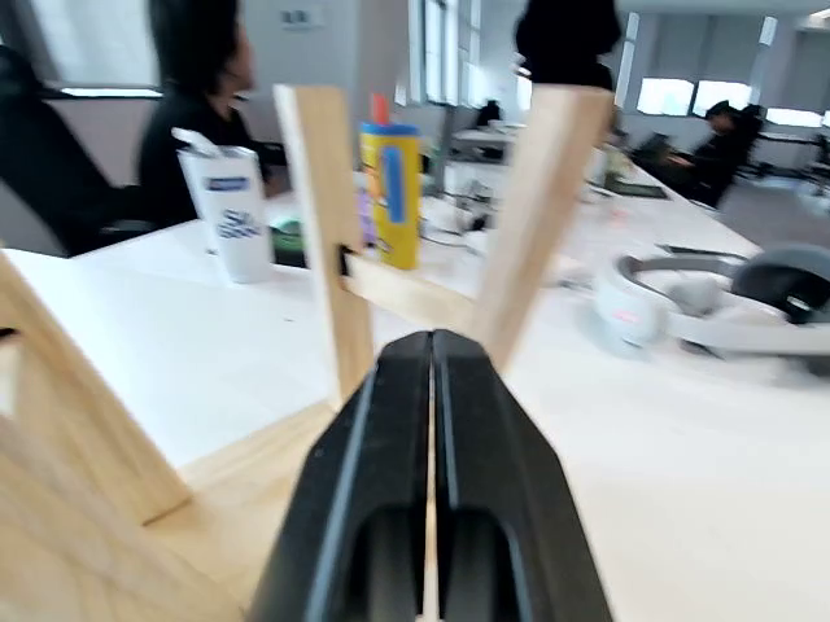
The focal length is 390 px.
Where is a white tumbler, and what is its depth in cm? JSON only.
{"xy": [223, 182], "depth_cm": 50.8}
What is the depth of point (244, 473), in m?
0.277
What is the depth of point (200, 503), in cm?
25.4
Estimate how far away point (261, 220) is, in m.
0.539
